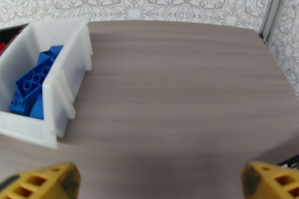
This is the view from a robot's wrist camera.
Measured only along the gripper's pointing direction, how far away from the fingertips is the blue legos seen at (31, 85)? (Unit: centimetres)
12.2 cm
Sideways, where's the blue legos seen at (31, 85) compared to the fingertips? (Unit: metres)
0.180 m to the left
